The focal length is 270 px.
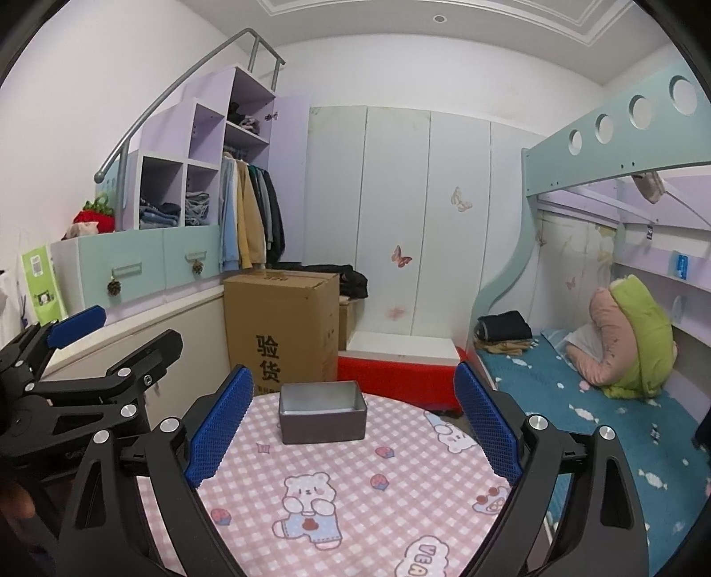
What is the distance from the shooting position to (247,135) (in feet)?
4.31

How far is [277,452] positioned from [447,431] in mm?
304

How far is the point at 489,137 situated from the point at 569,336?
131.3 cm

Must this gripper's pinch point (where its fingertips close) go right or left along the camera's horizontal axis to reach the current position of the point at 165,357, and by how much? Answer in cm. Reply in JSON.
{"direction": "left", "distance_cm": 10.1}

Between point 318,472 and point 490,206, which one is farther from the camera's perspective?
point 490,206

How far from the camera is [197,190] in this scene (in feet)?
3.78

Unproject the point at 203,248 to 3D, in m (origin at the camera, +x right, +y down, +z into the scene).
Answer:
(-0.655, -0.211, 1.089)

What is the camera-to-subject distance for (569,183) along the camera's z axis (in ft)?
2.82

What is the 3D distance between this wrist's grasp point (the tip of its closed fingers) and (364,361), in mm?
1382

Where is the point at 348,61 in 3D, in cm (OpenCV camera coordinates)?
(-1.2, -163.1, 139.2)

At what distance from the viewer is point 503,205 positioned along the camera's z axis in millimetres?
1448

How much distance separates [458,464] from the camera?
35.8cm

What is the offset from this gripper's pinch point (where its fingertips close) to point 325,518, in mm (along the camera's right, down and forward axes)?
(-33, 252, 140)

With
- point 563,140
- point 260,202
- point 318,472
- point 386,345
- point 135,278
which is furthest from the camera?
point 386,345

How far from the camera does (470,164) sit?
4.712ft

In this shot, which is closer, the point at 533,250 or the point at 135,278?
the point at 135,278

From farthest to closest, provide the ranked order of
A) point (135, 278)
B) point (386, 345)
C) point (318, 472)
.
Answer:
point (386, 345)
point (135, 278)
point (318, 472)

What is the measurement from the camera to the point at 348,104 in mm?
1483

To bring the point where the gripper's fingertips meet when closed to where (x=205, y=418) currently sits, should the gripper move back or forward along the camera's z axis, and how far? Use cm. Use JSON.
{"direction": "back", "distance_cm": 5.4}

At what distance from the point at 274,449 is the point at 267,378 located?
0.82 meters

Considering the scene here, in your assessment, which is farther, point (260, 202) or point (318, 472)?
point (260, 202)

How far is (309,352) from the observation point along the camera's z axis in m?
1.09

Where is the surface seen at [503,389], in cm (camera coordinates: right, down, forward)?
(67.8, 41.6, 103.0)

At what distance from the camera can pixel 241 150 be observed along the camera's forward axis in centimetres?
152.4

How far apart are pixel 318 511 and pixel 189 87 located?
1856 millimetres

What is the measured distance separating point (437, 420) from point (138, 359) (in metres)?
0.51

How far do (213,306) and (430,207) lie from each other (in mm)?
1306
